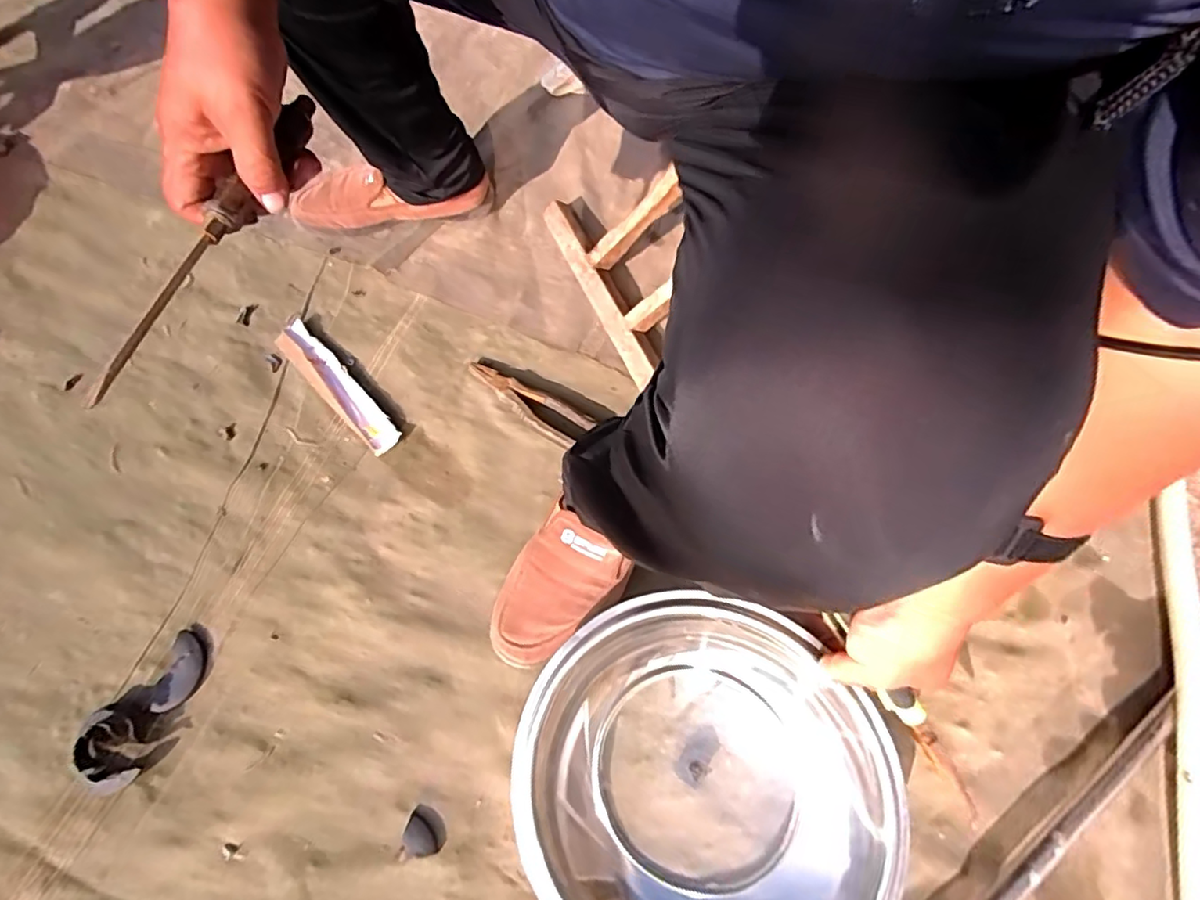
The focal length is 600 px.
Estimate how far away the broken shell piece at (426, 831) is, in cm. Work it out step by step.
Edges: (422, 804), (422, 859)
True size across the view ≈ 4.5 cm
Size in pixels = 859 - 804 = 55 px
Distance from the camera = focal length * true size / size in pixels = 600 * 4.5 / 55 = 49.1 cm
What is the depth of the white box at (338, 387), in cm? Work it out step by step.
Edges: (284, 327), (392, 447)
True size across the view ≈ 18.3 cm
Size in pixels = sqrt((392 - 284)^2 + (447 - 327)^2) = 161 px
Distance from the camera = focal length * true size / size in pixels = 600 * 18.3 / 161 = 68.2 cm
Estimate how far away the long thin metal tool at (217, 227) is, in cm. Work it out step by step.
Edges: (313, 100), (94, 406)
True size across the view ≈ 22.2 cm
Size in pixels = sqrt((313 - 94)^2 + (406 - 100)^2) = 376 px
Distance from the camera = focal length * true size / size in pixels = 600 * 22.2 / 376 = 35.4 cm
